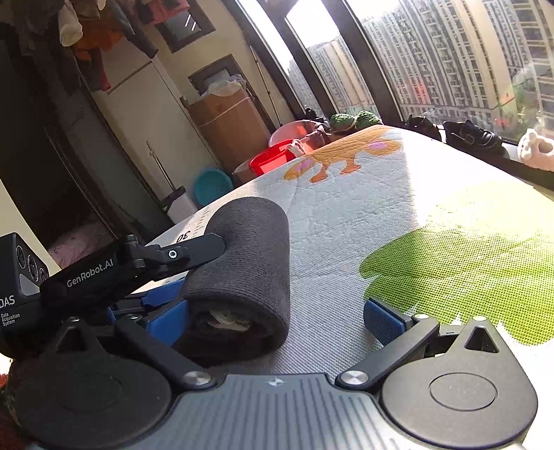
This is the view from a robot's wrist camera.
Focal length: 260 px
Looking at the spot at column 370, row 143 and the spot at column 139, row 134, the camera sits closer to the spot at column 370, row 143.
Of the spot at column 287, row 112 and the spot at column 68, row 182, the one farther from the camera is the spot at column 287, row 112.
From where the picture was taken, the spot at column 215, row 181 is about 218 cm away.
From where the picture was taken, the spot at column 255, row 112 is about 207 cm away.
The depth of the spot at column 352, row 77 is 129 cm.
